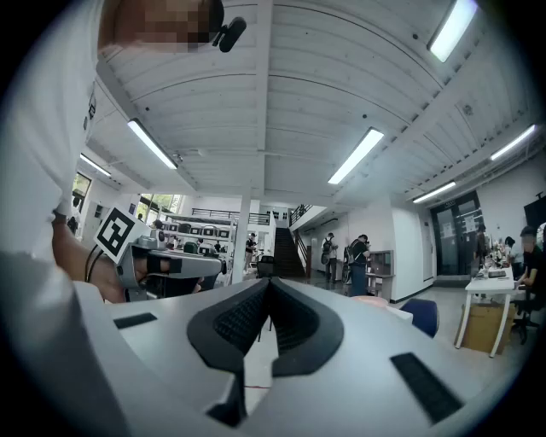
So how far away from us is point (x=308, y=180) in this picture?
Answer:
2.943 meters
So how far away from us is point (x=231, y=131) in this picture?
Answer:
1.735 meters
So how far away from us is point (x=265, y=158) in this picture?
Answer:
2.315 meters
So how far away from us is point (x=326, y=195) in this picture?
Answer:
3.629 meters
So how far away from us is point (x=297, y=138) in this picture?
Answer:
1.816 meters
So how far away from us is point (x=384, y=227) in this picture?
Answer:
2.864 meters
